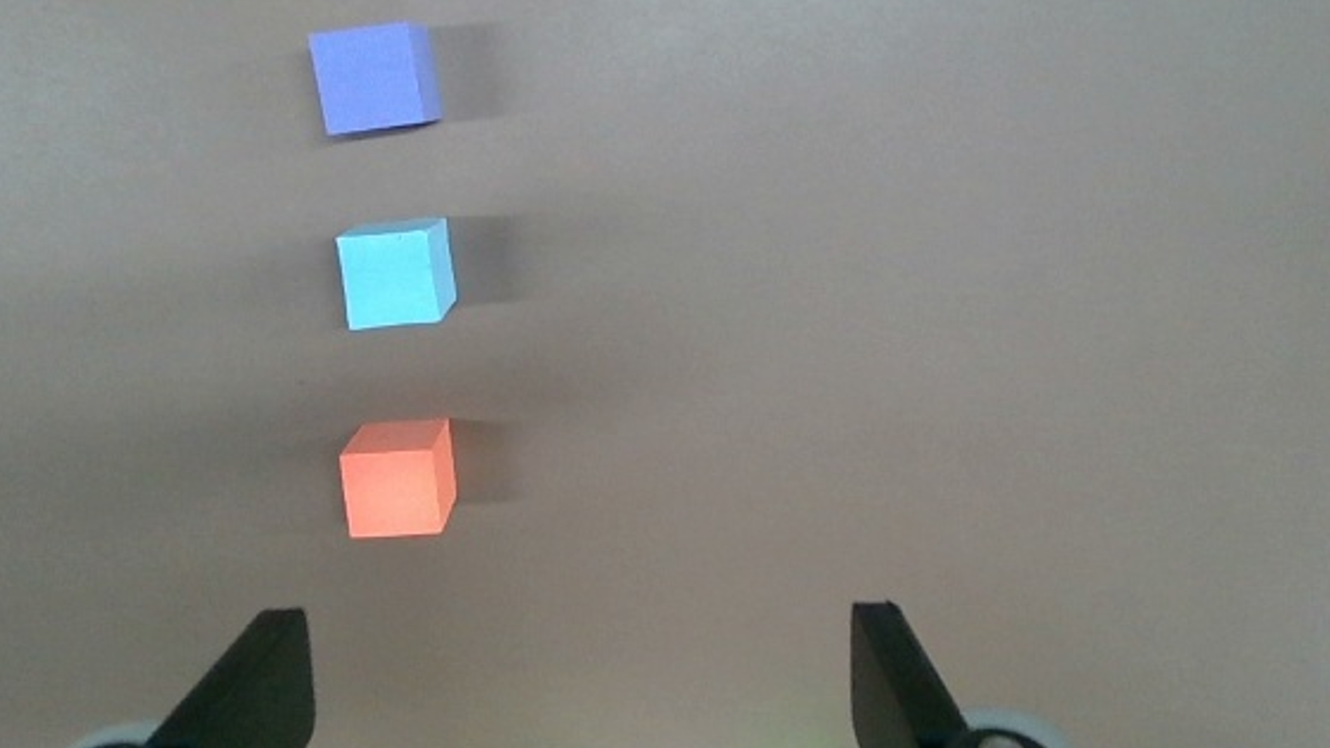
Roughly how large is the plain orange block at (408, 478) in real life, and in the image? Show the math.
Real span ≈ 7.4 cm
Opposite edges: (344, 483), (455, 475)
Apparent span = √((455 - 344)² + (483 - 475)²) = 111 px
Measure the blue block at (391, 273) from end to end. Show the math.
Real span ≈ 6.9 cm
Opposite edges: (344, 279), (452, 267)
Apparent span = √((452 - 344)² + (279 - 267)²) = 109 px
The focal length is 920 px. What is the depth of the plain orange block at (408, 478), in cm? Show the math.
Depth = focal length × real span / apparent span = 920 × 7.4 / 111 = 61.3 cm
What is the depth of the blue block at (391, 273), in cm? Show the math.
Depth = focal length × real span / apparent span = 920 × 6.9 / 109 = 58.2 cm
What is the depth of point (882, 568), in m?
0.697
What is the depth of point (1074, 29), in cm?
60.8
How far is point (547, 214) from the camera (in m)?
0.631
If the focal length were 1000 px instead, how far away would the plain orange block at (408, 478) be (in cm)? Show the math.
Depth = focal length × real span / apparent span = 1000 × 7.4 / 111 = 66.7 cm
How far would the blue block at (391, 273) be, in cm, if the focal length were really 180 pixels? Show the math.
Depth = focal length × real span / apparent span = 180 × 6.9 / 109 = 11.4 cm
